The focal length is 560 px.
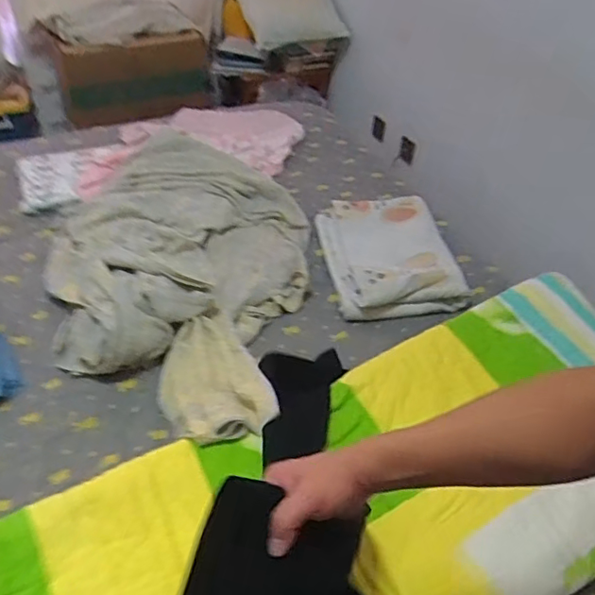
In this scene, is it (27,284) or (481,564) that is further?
(27,284)

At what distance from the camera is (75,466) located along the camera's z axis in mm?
1026

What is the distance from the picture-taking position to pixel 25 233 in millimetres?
1614

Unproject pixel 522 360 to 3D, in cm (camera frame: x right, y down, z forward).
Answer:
(45.5, 12.7, 112.4)

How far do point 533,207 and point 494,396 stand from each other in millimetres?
1365

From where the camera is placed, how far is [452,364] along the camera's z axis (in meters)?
1.093

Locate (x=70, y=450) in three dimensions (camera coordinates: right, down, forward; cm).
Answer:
(-42.8, 28.9, 104.9)

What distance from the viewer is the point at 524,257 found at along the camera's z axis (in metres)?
1.735

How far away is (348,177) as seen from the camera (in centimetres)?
185.2

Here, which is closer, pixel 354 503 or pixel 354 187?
pixel 354 503

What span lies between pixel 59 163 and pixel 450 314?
134.0cm

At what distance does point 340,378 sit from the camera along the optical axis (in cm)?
109.1

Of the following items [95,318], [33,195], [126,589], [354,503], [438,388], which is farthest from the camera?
[33,195]

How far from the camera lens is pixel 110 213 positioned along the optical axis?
58.78 inches

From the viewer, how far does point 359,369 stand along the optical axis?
1.078m

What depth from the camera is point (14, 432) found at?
42.18 inches

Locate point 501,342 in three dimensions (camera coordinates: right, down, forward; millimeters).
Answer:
(429, 94, 1166)

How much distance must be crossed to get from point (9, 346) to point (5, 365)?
0.229ft

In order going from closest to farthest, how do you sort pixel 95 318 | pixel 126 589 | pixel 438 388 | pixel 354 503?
1. pixel 354 503
2. pixel 126 589
3. pixel 438 388
4. pixel 95 318

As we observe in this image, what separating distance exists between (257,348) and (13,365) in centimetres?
51.4

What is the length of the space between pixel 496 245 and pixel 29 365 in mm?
1351

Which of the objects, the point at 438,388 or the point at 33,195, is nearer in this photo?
the point at 438,388

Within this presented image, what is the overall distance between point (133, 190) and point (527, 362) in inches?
43.90
